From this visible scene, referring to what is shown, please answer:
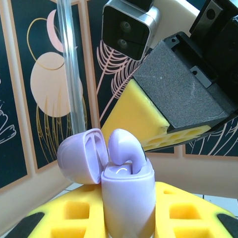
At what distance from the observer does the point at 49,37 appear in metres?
0.76

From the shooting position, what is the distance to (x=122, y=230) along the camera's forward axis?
6.9cm

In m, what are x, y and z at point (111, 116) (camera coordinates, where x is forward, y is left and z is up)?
(0.107, 0.004, 0.001)

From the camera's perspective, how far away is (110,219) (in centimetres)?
7.0

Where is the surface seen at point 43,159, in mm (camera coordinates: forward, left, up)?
(720, 271, -146)

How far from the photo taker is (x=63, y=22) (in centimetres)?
80.2

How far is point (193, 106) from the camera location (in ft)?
0.32

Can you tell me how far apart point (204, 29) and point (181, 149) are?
0.64 meters

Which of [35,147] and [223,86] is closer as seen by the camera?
[223,86]

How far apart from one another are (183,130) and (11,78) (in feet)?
2.10

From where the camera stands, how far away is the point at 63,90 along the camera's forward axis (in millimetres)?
820

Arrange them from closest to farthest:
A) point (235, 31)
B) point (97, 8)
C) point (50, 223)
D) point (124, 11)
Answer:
point (50, 223) → point (235, 31) → point (124, 11) → point (97, 8)

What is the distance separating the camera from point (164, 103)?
0.10 meters

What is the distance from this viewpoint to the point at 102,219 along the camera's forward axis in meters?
0.06

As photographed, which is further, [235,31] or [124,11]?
[124,11]

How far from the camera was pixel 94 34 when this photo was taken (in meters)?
0.78

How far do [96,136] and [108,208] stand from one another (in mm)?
28

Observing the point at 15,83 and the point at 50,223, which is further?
the point at 15,83

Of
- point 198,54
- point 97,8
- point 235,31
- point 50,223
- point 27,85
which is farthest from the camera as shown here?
point 97,8

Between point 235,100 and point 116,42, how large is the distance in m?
0.11

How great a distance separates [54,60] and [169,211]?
80.2 centimetres

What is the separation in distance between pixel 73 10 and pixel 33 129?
19.98 inches

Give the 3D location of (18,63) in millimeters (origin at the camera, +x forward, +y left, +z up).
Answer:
(636, 319, 176)
